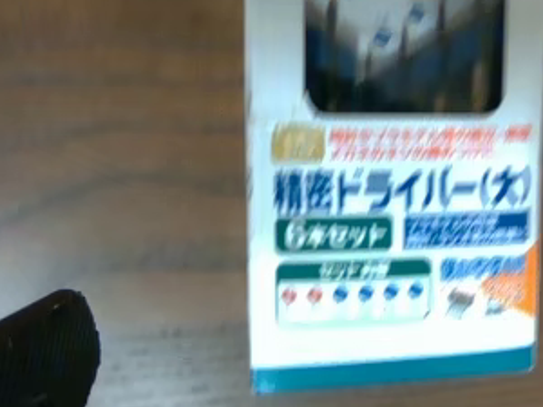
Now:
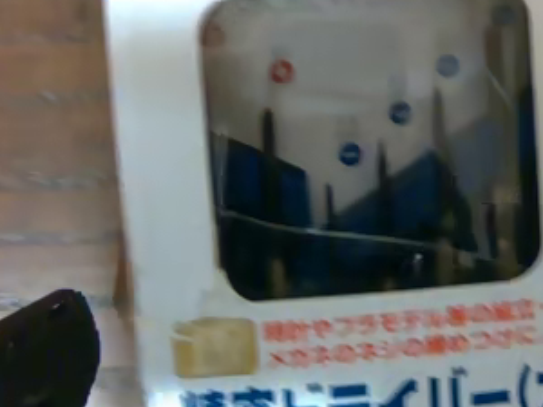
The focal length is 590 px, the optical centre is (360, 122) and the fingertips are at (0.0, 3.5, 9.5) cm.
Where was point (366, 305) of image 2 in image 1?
[393, 122]
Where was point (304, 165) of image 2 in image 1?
[354, 41]
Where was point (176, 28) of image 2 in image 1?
out of view
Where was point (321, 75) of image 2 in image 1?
out of view
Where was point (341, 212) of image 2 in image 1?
[376, 70]
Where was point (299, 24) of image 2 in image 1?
out of view
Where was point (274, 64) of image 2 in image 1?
out of view
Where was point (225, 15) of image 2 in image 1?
out of view
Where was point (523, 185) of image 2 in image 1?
[494, 61]
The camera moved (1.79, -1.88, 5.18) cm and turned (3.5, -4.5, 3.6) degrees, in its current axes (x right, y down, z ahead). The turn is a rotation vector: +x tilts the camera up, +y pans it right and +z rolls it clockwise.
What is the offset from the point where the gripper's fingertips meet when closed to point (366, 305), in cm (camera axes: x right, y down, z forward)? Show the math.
Same point in image 1: (393, 122)
Lens distortion: small
Corrected for the turn = (393, 122) rotated by (-3.5, 4.5, -3.6) degrees = (441, 155)
Parallax in y = 155 - 305 = -150 px
Pixels from centre = 155 - 122 = 33 px
Depth = (focal length * move down - pixels from centre * move ahead) / parallax = (590 * (-1.88) - 33 * 5.18) / (-150) = (-1109.2 - 170.94) / (-150) = -1280.14 / (-150) = 8.5 cm
Right of the camera = (x - centre x) * depth / focal length = (366 - 360) * 8.5 / 590 = 0.1 cm
Down from the camera = (y - centre y) * depth / focal length = (305 - 122) * 8.5 / 590 = 2.6 cm
From the fingertips = (right, down, depth) - fingertips = (0.1, 2.6, 8.5) - (0.0, 3.5, 9.5) = (0.1, -0.9, -1.0) cm
Would closing now pinch that exact spot? maybe
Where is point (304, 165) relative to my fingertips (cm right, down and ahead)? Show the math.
Same point in image 1: (354, 41)
Lens distortion: small
Corrected for the turn = (354, 41) rotated by (-3.5, 4.5, -3.6) degrees = (396, 76)
Parallax in x = 396 - 304 = 92 px
Pixels from centre = 396 - 360 = 36 px
Depth = (focal length * move right - pixels from centre * move ahead) / parallax = (590 * 1.79 - 36 * 5.18) / 92 = (1056.1 - 186.48) / 92 = 869.62 / 92 = 9.5 cm
Right of the camera = (x - centre x) * depth / focal length = (304 - 360) * 9.5 / 590 = -0.9 cm
Down from the camera = (y - centre y) * depth / focal length = (165 - 122) * 9.5 / 590 = 0.7 cm
From the fingertips = (right, down, depth) - fingertips = (-0.9, 0.7, 9.5) - (0.0, 3.5, 9.5) = (-0.9, -2.8, 0.0) cm
Would closing now pinch that exact spot? no
